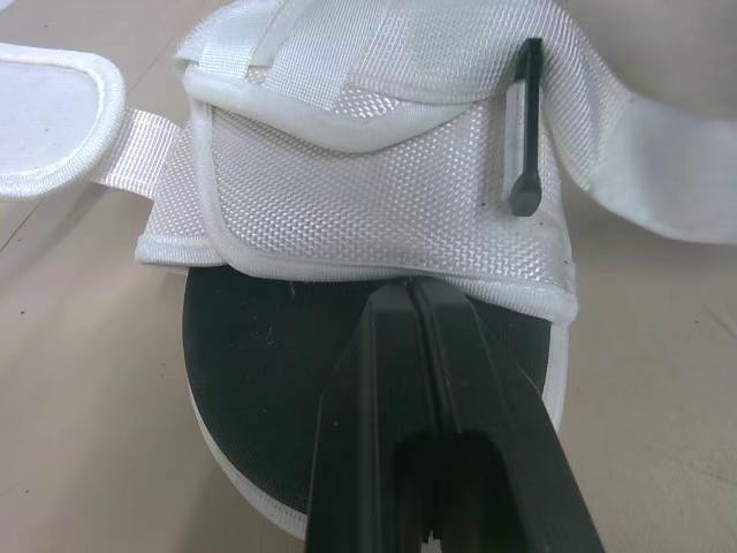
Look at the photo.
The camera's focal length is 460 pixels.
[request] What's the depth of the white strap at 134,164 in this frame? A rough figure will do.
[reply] The estimated depth of the white strap at 134,164 from the camera is 13 cm.
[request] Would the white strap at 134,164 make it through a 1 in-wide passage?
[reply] yes
